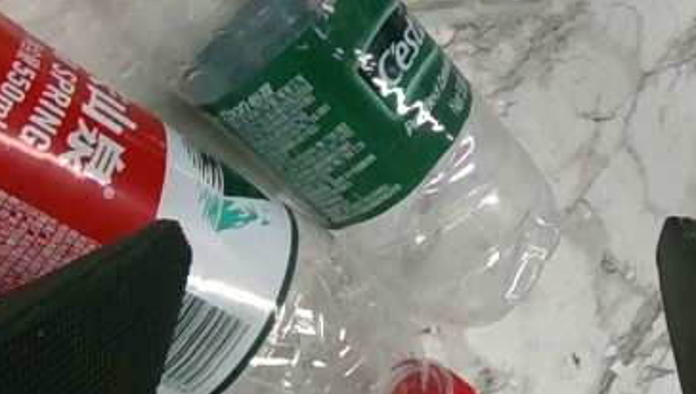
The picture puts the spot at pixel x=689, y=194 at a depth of 0.420 meters.
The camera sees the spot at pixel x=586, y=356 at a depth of 0.374 meters.
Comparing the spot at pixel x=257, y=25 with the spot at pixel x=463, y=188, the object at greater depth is the spot at pixel x=463, y=188.
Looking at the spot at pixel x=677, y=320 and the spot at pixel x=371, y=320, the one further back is the spot at pixel x=371, y=320.
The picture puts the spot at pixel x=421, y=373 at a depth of 0.263 meters.
